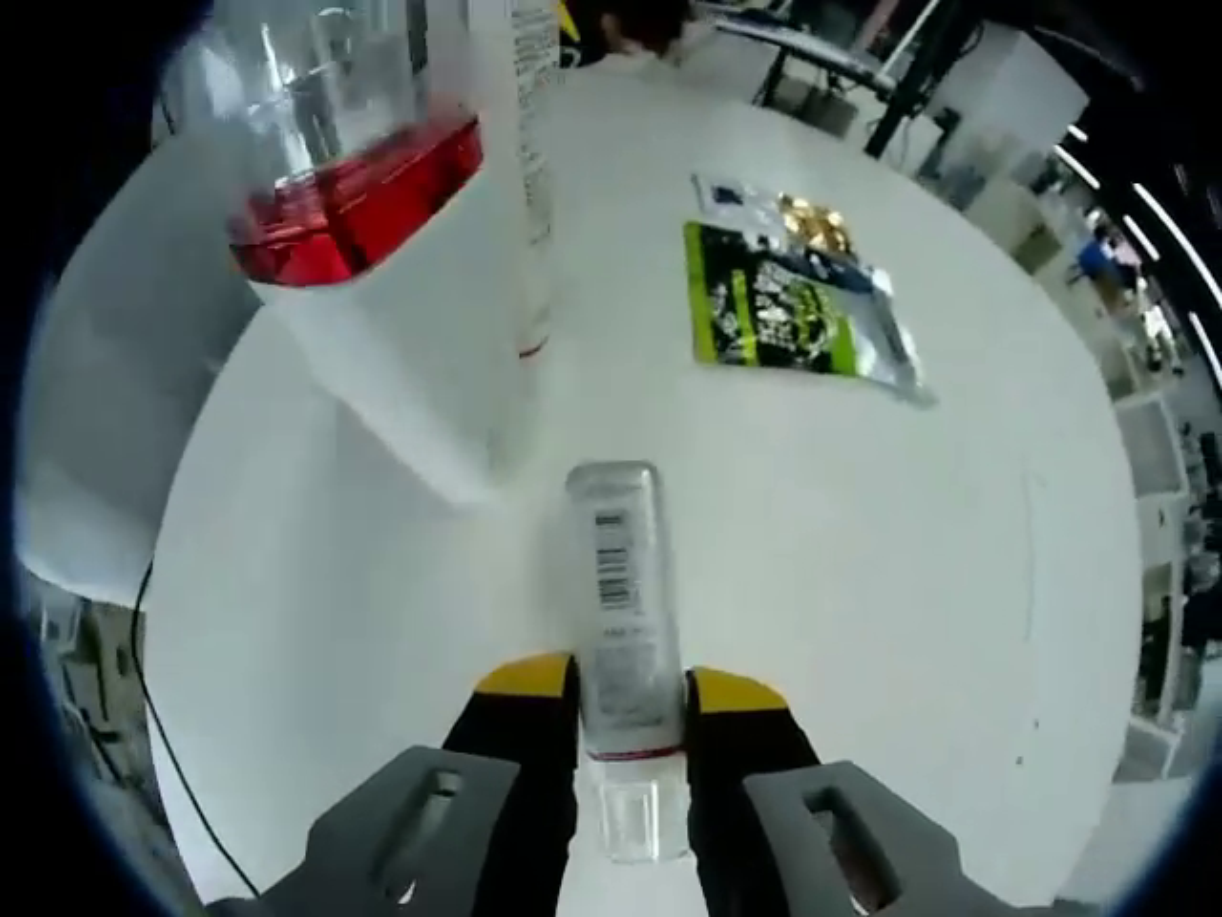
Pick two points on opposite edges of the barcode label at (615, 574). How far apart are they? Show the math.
Real span: about 2.7 cm
Opposite edges: (608, 510), (620, 610)
Apparent span = sqrt((620 - 608)^2 + (610 - 510)^2) = 101 px
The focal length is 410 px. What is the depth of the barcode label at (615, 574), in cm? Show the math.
Depth = focal length * real span / apparent span = 410 * 2.7 / 101 = 11.0 cm
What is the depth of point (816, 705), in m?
0.140
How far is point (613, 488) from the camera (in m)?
0.109
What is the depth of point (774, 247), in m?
0.225
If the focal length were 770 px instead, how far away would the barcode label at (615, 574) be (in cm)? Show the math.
Depth = focal length * real span / apparent span = 770 * 2.7 / 101 = 20.6 cm
